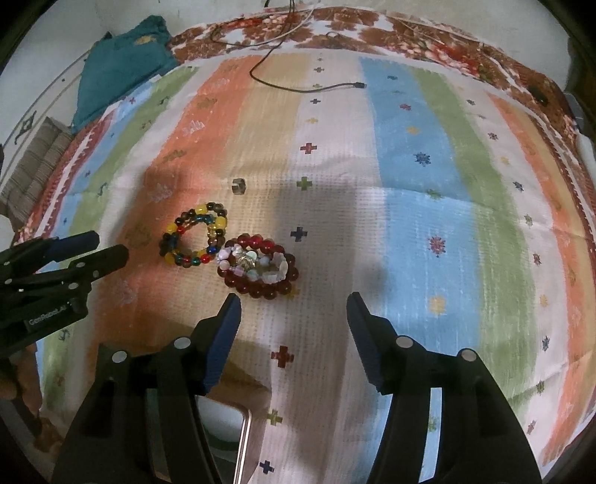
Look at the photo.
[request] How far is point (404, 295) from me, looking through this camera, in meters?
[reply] 0.186 meters.
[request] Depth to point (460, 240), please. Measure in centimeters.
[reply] Depth: 19.9 centimeters.
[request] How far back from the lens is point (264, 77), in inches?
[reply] That's 13.6 inches.
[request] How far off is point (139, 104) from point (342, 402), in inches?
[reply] Close to 26.7 inches.
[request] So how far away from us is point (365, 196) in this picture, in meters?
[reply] I'd say 0.225 meters.
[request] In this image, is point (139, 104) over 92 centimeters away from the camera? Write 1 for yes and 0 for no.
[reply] 0
